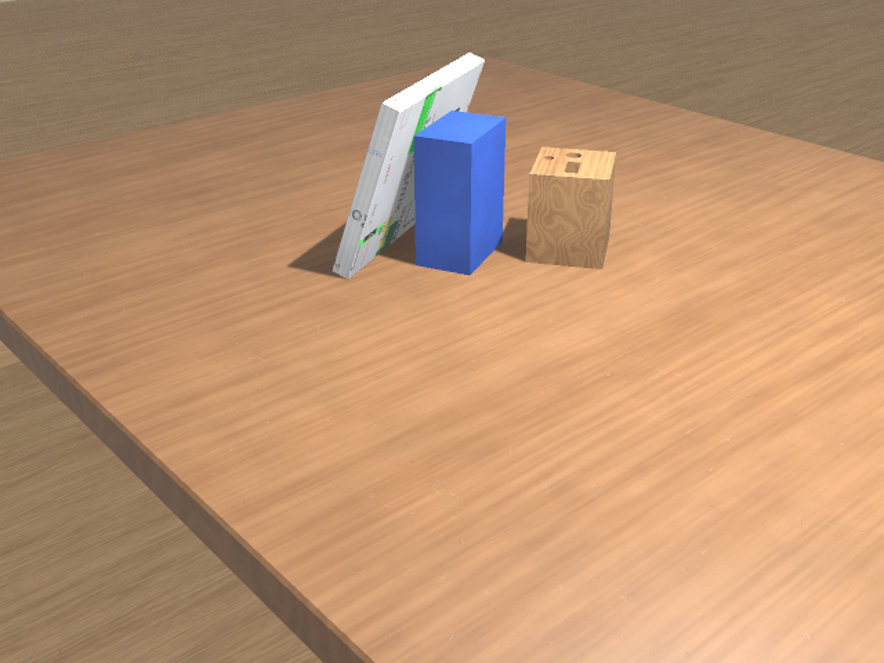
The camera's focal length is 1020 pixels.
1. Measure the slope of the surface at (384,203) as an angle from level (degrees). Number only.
71
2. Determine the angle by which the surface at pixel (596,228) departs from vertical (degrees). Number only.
0
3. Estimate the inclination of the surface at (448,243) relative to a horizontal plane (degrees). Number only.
90
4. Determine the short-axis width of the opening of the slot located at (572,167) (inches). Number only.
0.4
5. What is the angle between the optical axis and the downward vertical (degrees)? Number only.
61
